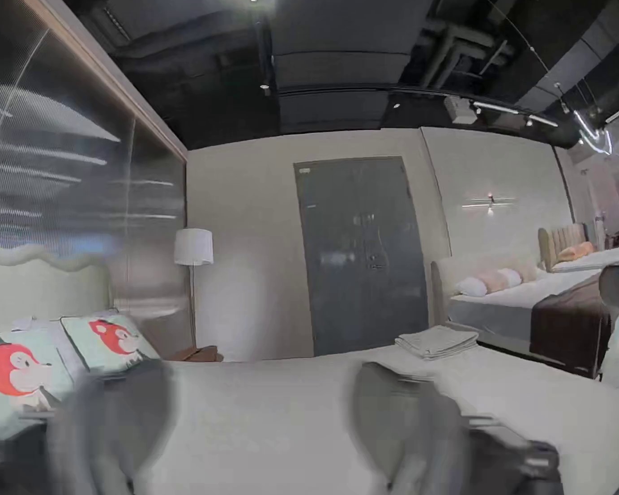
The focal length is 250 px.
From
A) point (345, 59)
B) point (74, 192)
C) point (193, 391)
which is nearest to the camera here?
point (193, 391)

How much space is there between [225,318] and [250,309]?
311mm

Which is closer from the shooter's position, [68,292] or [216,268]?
[68,292]

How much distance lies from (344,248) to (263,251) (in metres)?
0.93

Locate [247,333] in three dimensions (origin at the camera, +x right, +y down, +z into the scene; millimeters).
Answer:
(-676, 978, 2695)

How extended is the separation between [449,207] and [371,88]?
1769 millimetres

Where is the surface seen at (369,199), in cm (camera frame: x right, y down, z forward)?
(74.1, -58.1, 303.9)

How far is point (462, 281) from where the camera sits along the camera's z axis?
103.39 inches

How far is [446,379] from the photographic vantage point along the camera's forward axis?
728 millimetres

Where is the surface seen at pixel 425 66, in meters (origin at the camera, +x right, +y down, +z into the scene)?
(1.774, -2.533, 2.830)

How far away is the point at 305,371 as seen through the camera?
1011mm

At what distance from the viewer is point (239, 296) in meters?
2.75

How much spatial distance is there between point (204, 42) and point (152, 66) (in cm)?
75.3

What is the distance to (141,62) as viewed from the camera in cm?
203.9

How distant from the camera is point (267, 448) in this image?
470 millimetres

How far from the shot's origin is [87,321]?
71.7cm

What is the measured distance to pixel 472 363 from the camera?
79.7cm

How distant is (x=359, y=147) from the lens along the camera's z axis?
10.286 feet

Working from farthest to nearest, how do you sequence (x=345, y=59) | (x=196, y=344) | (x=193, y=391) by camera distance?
(x=196, y=344), (x=345, y=59), (x=193, y=391)

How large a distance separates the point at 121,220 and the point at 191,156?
1789 millimetres

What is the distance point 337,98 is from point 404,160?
1222 millimetres

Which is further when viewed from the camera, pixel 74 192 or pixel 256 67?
pixel 256 67

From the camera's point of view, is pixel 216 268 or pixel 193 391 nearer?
pixel 193 391
